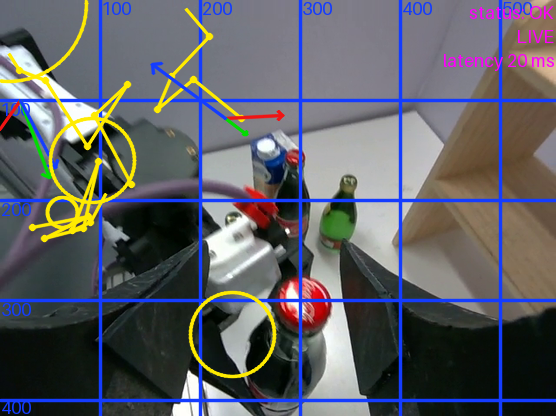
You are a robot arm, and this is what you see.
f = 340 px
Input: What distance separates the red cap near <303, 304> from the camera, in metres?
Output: ~0.162 m.
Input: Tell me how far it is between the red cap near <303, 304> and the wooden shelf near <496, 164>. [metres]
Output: ~0.533 m.
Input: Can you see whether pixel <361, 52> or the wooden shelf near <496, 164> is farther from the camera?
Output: Pixel <361, 52>.
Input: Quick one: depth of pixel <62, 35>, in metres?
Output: ~0.557 m.
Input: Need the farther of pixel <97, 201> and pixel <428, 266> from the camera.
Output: Pixel <428, 266>.
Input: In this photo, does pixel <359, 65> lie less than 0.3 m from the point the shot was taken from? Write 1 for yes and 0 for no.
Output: 0
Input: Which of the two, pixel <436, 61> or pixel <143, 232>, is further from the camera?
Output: Pixel <436, 61>.
